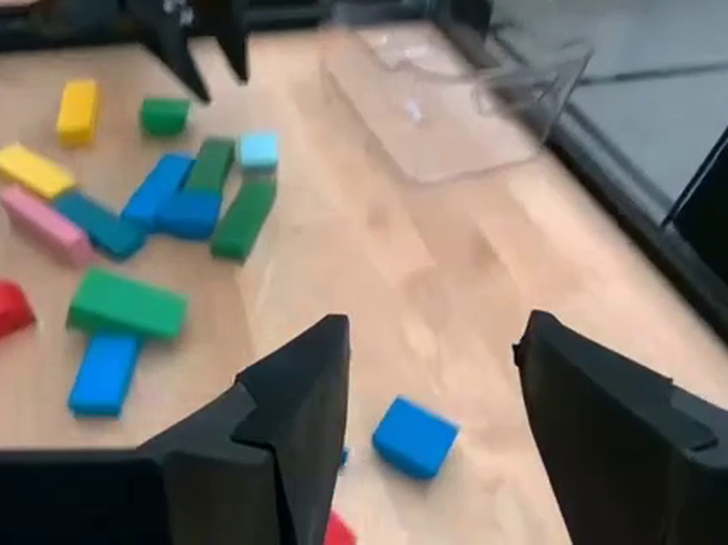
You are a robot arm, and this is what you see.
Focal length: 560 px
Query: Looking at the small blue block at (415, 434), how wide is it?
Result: 4 cm
